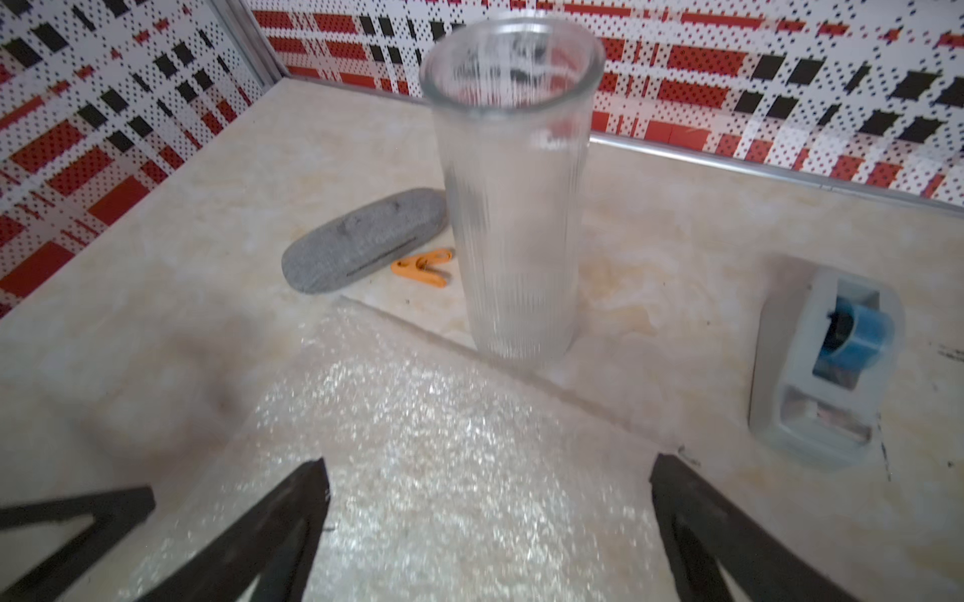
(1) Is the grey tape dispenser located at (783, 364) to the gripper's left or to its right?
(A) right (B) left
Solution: A
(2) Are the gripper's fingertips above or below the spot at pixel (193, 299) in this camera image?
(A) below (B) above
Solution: A
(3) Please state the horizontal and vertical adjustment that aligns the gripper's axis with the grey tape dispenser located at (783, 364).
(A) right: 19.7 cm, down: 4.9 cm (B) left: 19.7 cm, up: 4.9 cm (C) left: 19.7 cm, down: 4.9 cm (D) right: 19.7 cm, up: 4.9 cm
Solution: A
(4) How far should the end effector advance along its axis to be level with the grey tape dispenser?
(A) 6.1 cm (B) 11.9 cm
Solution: B
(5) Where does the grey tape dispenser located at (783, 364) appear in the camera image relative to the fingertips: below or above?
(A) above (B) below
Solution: A
